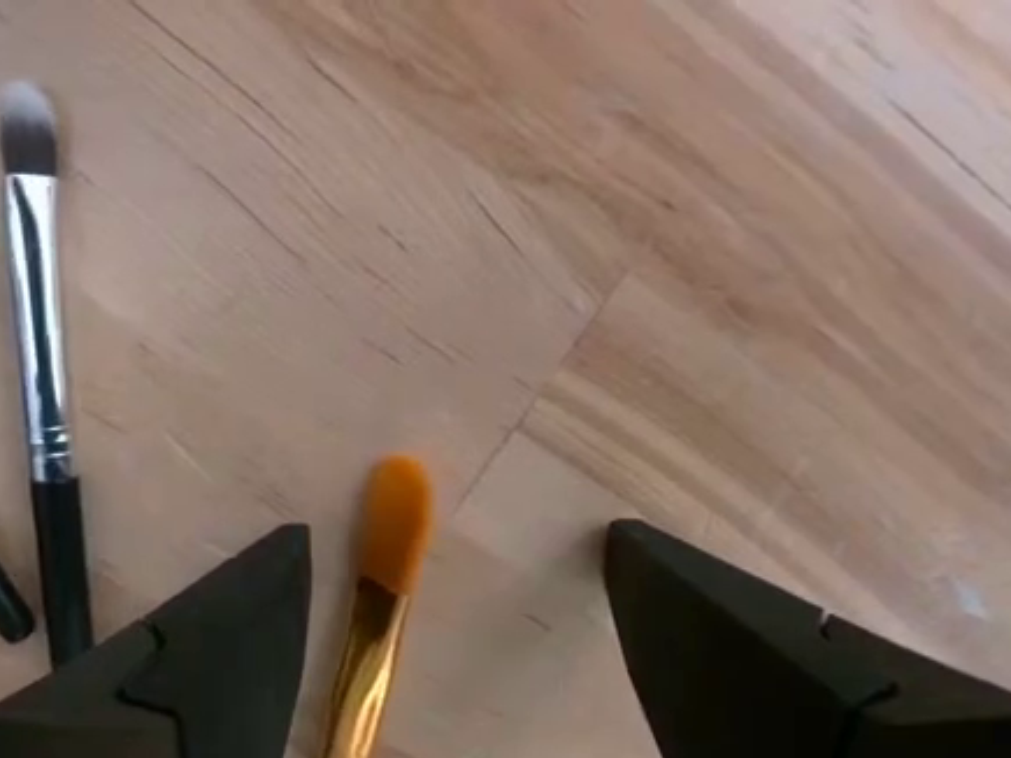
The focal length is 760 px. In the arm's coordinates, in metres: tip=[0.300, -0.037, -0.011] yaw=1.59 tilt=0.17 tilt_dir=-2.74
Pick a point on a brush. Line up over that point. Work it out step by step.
Brush: at (398, 491)
Going straight down, the gripper lands at: (473, 543)
Offset right in the image ≈ -0.011 m
Offset up in the image ≈ 0.008 m
Image right, in the arm's axes = (cos(yaw), sin(yaw)) = (cos(1.59), sin(1.59)) = (-0.019, 1.000)
Image up, in the arm's axes = (-sin(yaw), cos(yaw)) = (-1.000, -0.019)
Move = offset right · image right + offset up · image up = -0.011 · (-0.019, 1.000) + 0.008 · (-1.000, -0.019) = (-0.008, -0.011) m
Target = tip + move = (0.300, -0.037) + (-0.008, -0.011) = (0.292, -0.048) m
Length of the move = √((-0.008)² + (-0.011)²) = 0.014 m
Lined up to begin with (within 0.02 m)? 0.014 < 0.02, so yes
